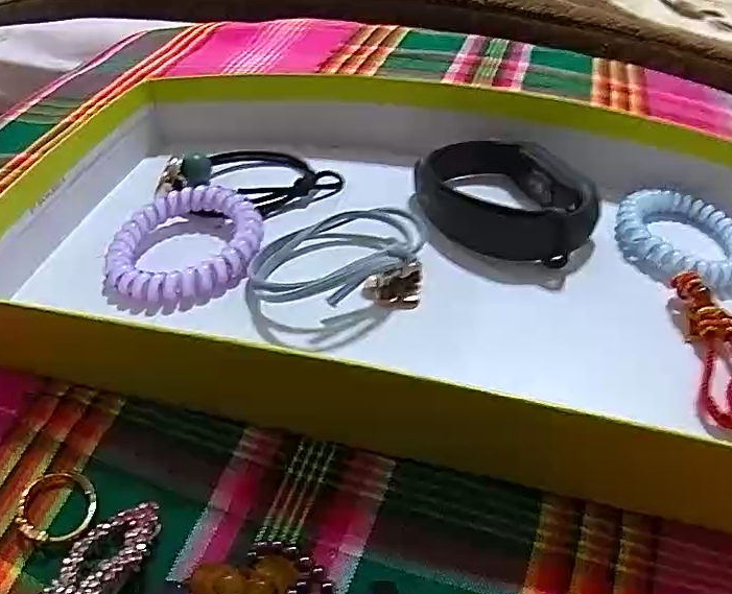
How much greater is the camera distance to point (516, 76) than to point (38, 277) (cm)? Digits only. Answer: 11.5
At what distance from the camera does point (609, 100) appear (cm)? Digits only. Answer: 30.8
the depth at point (338, 137) (cm)? Digits only. Answer: 25.9
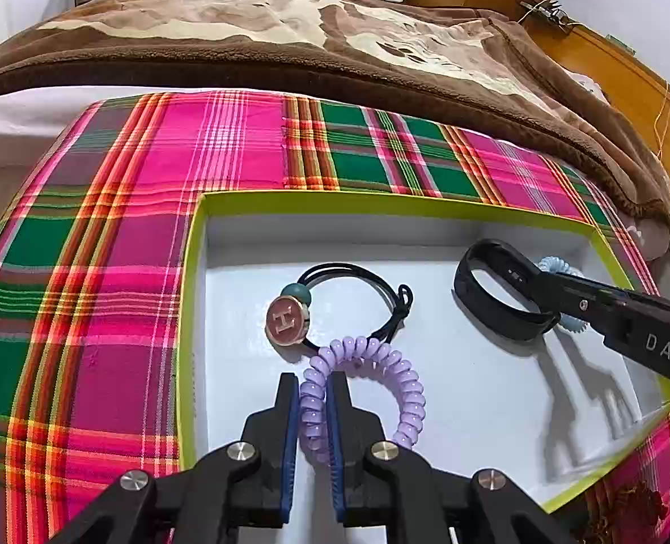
How much greater is the camera distance to point (285, 341) than to point (290, 390) (cm)? Digits only. Answer: 3.0
At what distance from the camera does point (302, 192) appear (cm)? Digits only. Answer: 15.5
the depth at point (207, 345) (cm)? Digits only. Answer: 13.2
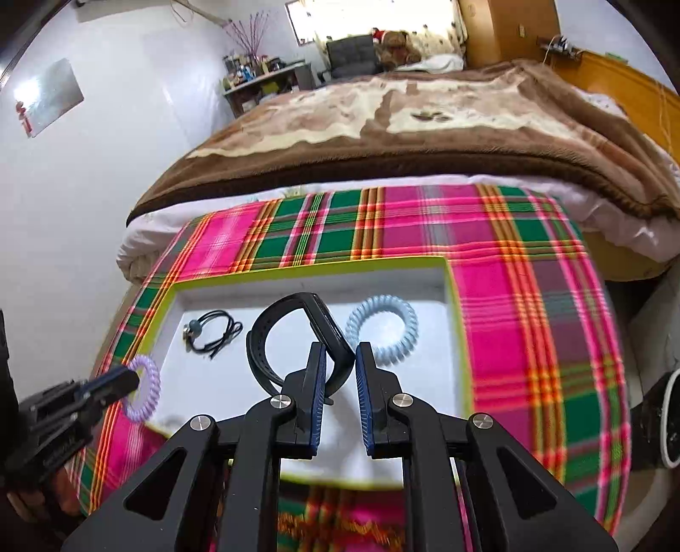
How much greater is the camera distance to point (502, 118) than to point (409, 234) (cm)? Digits only. Answer: 31.7
At what distance from the camera does point (557, 279) appear (cm)? Digits only. Answer: 17.0
the depth at point (519, 394) (cm)? Digits only. Answer: 13.3
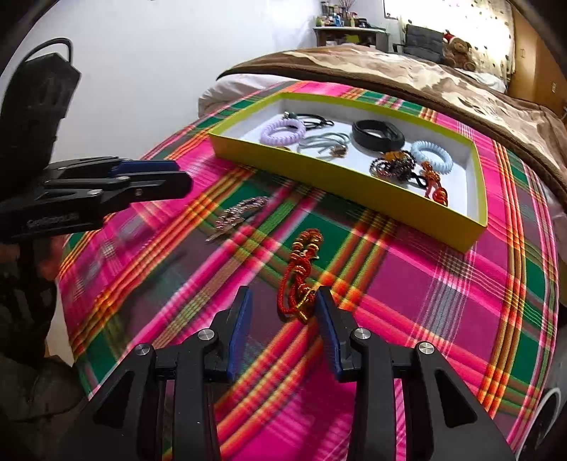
How much greater is the camera distance to point (383, 235) than to point (307, 299) (cm)? Digits only. Answer: 2.1
At what distance from the camera does point (281, 115) appear (cm)? Digits only. Answer: 29.1
the depth at point (196, 276) (cm)? Digits only. Answer: 15.0
